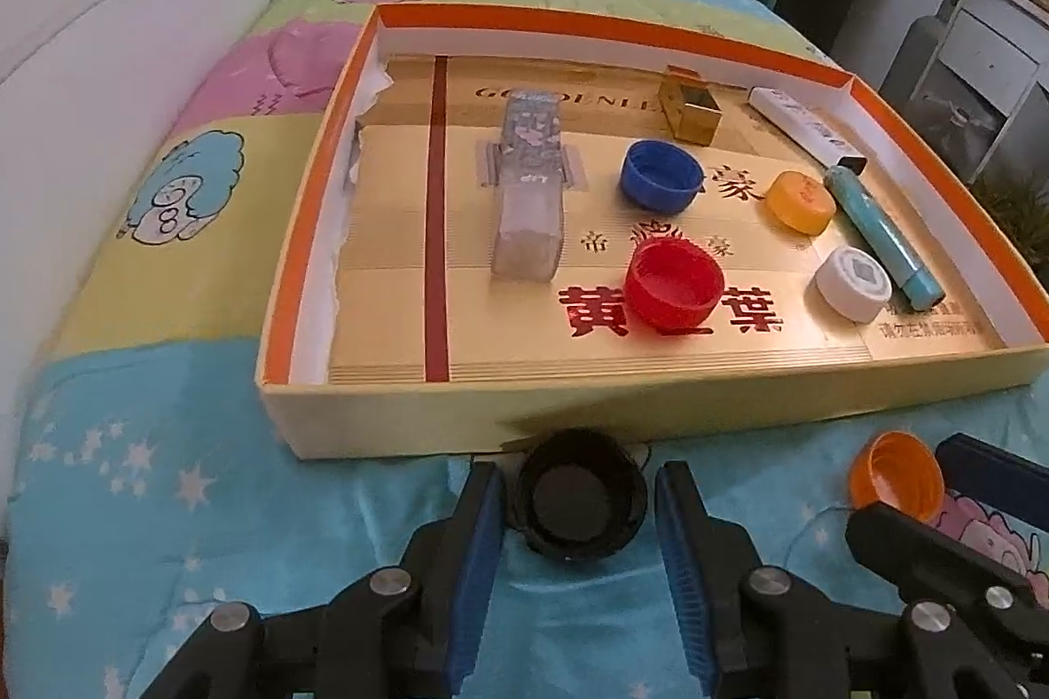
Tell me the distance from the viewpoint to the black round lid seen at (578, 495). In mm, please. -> 123
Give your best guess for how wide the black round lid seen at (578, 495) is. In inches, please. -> 1.2
